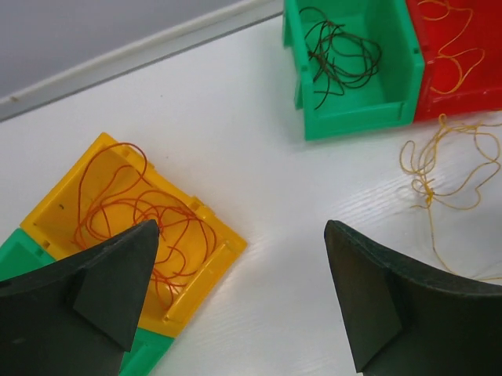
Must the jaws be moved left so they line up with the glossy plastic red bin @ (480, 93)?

no

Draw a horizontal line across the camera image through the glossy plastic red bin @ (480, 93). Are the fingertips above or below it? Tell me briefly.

The fingertips appear below the glossy plastic red bin @ (480, 93) in the camera image.

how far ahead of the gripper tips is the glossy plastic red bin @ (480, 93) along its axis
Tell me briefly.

The glossy plastic red bin @ (480, 93) is 20.3 cm ahead.

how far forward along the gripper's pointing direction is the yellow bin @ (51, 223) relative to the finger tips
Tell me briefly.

Close to 8.3 cm.

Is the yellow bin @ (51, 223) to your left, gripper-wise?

yes

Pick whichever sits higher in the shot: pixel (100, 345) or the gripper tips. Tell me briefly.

The gripper tips are higher in the shot.

